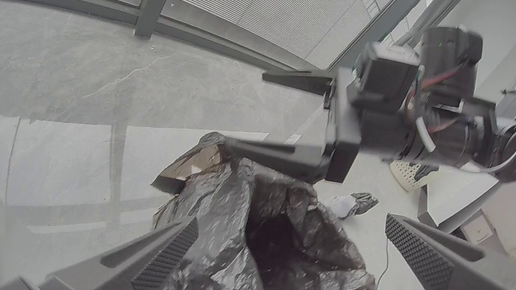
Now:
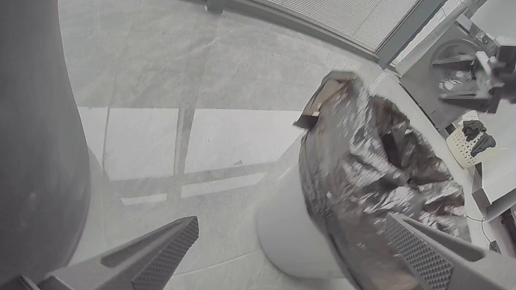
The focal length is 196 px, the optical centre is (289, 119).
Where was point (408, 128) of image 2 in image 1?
[311, 204]
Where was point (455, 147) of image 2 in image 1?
[398, 172]
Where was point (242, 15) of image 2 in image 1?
[174, 40]
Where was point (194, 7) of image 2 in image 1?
[122, 30]
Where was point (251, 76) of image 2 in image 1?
[166, 115]
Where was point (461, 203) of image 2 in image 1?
out of view
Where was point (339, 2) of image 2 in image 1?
[282, 29]
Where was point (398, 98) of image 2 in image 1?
hidden
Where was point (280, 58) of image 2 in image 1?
[207, 92]
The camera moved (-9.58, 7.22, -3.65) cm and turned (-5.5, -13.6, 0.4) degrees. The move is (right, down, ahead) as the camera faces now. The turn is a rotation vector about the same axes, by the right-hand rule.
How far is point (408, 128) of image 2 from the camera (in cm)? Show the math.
Match in image 1: (311, 204)
Lens distortion: too large to triangulate
Depth by eye ≈ 27.4 cm
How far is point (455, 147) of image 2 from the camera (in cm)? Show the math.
Match in image 1: (398, 172)
Lens distortion: too large to triangulate
Depth by eye ≈ 122.3 cm
